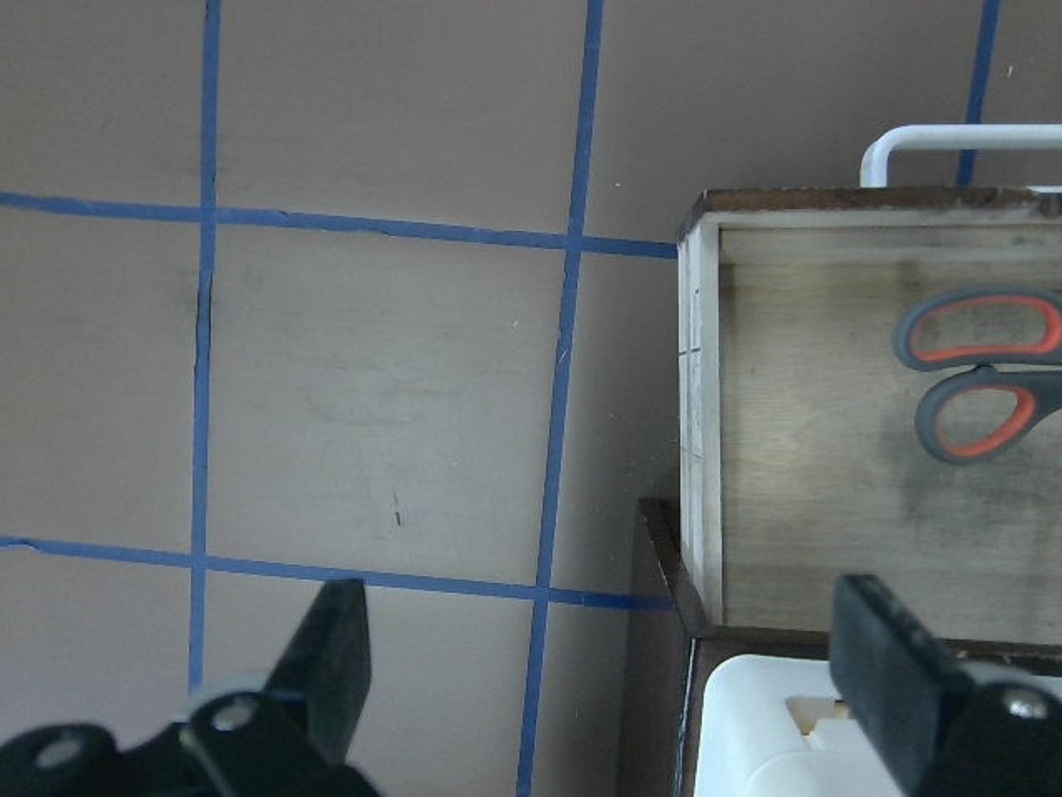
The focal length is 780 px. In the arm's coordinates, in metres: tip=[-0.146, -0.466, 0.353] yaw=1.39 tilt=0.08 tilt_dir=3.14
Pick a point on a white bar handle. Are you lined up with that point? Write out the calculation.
White bar handle: at (913, 136)
Spot straight below the gripper: (582, 387)
Error right in the picture ≈ 0.149 m
Error up in the picture ≈ 0.129 m
Picture right, in the arm's axes = (cos(yaw), sin(yaw)) = (cos(1.39), sin(1.39)) = (0.180, 0.984)
Picture up, in the arm's axes = (-sin(yaw), cos(yaw)) = (-0.984, 0.180)
Move = error right · picture right + error up · picture up = 0.149 · (0.180, 0.984) + 0.129 · (-0.984, 0.180) = (-0.100, 0.170) m
New position = tip + move = (-0.146, -0.466) + (-0.100, 0.170) = (-0.246, -0.296) m
Length of the move = √((-0.100)² + 0.170²) = 0.197 m
Lined up (within 0.02 m)? 0.197 ≥ 0.02, so no
